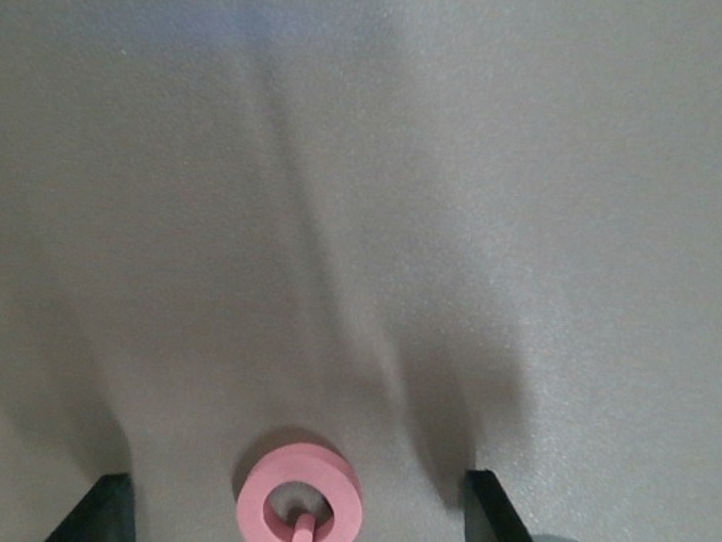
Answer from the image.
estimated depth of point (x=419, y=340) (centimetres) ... 14.8
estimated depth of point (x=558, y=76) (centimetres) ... 14.1
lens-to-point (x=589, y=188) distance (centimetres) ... 14.4
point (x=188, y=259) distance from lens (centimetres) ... 14.3
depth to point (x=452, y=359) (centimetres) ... 14.9
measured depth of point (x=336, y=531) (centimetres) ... 14.5
